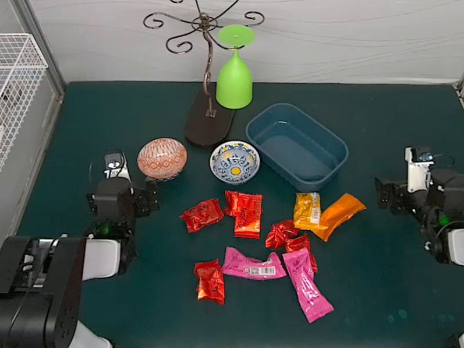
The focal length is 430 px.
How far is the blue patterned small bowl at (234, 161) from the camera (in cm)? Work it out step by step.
Actual size ≈ 12.8 cm
Opposite edges: (208, 161), (261, 161)
Apparent size = 261 − 208 = 53 px
Depth = focal length × actual size ÷ apparent size = 430 × 12.8 ÷ 53 = 103.8 cm
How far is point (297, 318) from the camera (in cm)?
83.4
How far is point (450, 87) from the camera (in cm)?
126.4
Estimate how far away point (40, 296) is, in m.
0.470
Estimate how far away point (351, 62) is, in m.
1.203
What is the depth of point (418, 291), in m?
0.866
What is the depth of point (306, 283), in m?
0.838
